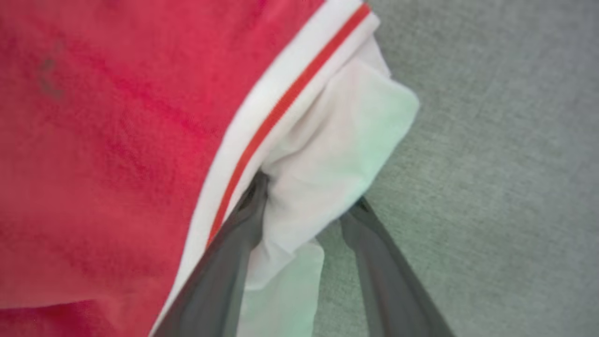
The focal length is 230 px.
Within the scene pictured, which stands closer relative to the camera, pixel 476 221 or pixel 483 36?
pixel 483 36

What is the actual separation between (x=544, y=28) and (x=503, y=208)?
74mm

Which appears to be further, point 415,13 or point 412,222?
point 412,222

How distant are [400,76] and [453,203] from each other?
60mm

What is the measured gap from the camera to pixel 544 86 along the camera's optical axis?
0.282 feet

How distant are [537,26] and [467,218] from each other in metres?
0.08

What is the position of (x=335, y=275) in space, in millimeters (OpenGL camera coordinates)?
(17, -50, -103)

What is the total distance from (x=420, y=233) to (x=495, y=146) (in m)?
0.05

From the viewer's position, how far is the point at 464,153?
0.300ft

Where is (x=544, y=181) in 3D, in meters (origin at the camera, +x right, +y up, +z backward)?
(0.110, -0.007, -0.097)

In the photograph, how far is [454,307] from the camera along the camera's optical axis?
0.11m

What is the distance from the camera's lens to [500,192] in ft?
0.32

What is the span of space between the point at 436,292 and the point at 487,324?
0.132 ft

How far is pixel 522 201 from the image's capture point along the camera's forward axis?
0.10 m

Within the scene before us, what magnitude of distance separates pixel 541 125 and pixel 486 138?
0.03m

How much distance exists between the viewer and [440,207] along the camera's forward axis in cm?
9.8

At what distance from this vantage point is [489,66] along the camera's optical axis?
0.08m

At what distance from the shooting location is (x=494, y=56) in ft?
0.27

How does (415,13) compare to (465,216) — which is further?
(465,216)

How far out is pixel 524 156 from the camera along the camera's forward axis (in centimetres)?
9.3

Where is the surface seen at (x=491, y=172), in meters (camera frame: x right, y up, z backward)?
(0.082, -0.003, -0.094)
